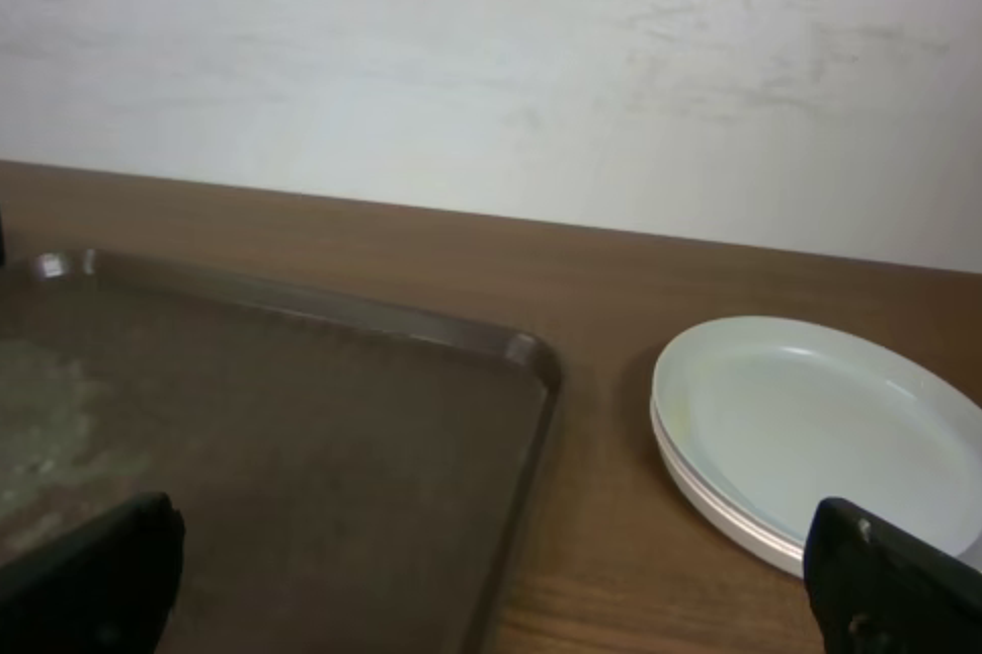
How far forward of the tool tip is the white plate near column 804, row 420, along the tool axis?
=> 9.5 in
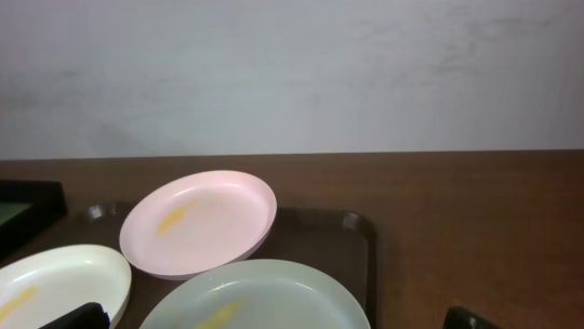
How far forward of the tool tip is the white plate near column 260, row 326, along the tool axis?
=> 6.1 in
